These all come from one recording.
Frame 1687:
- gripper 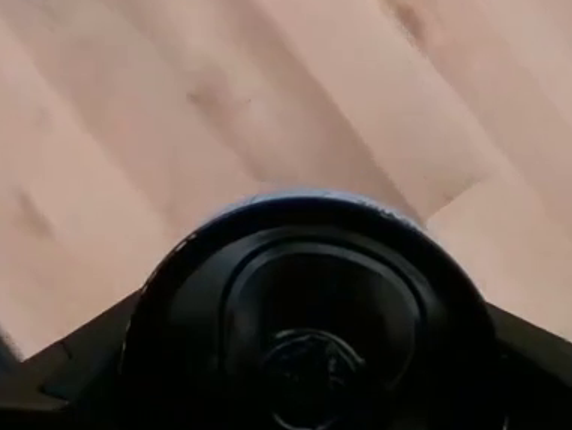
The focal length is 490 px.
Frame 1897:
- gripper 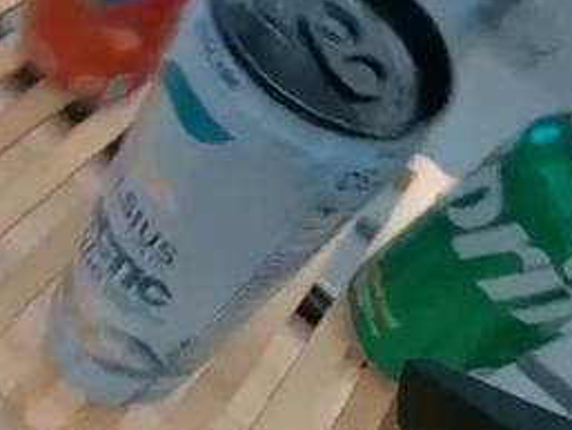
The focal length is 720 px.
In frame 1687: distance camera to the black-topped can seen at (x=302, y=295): 7.7cm
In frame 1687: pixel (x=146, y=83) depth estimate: 22.2cm
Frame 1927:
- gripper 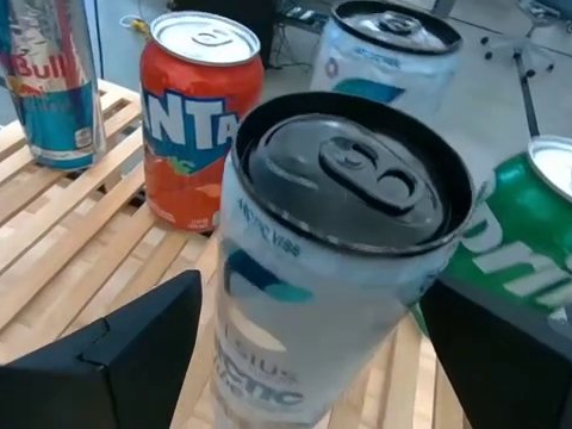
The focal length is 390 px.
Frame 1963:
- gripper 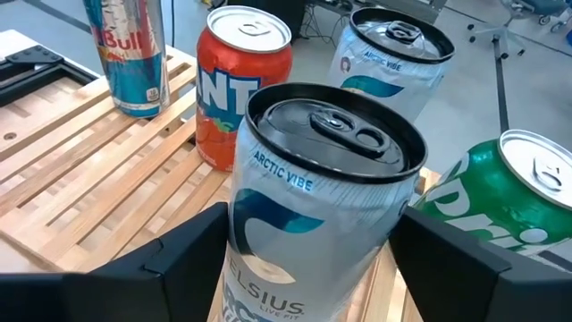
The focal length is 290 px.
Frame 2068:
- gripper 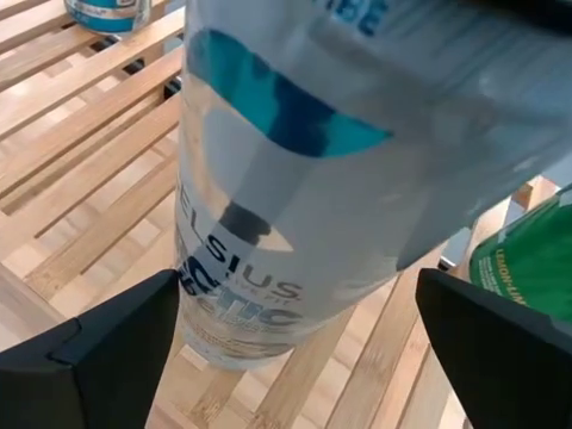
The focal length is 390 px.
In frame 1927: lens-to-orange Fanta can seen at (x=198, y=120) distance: 19.4cm
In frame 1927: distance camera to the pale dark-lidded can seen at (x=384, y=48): 14.2cm
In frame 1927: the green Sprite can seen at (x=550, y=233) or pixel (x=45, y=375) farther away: the green Sprite can seen at (x=550, y=233)
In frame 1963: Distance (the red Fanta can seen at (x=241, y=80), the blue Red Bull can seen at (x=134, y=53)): 10.9cm
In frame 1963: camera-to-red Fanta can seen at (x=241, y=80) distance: 18.0cm
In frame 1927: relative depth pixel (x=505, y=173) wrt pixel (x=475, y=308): 9.6cm
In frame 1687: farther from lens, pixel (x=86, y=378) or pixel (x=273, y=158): pixel (x=273, y=158)
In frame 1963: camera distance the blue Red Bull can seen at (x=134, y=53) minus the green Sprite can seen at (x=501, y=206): 7.8cm
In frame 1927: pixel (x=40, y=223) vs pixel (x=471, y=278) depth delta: 5.1cm
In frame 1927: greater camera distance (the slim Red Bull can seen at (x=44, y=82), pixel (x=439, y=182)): the slim Red Bull can seen at (x=44, y=82)
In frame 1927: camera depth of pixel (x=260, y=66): 20.4cm
